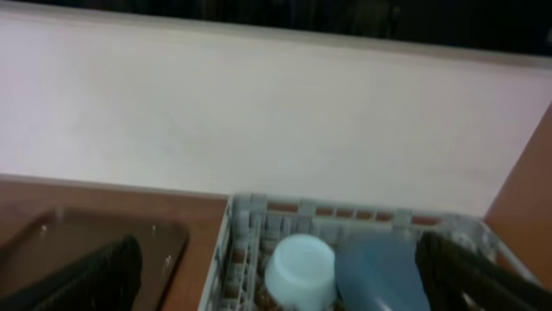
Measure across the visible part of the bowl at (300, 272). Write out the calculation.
True size ≈ 10.3 cm
Opposite edges: (265, 272), (334, 272)
Size in the image = 334 - 265 = 69 px
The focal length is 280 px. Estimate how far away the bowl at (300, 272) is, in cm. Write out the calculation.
Depth = focal length * true size / size in the image = 280 * 10.3 / 69 = 41.8 cm
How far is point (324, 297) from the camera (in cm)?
39.4
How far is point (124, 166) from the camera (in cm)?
64.6
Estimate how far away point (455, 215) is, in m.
0.54
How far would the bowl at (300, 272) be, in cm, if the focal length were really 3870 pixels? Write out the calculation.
Depth = focal length * true size / size in the image = 3870 * 10.3 / 69 = 577.7 cm
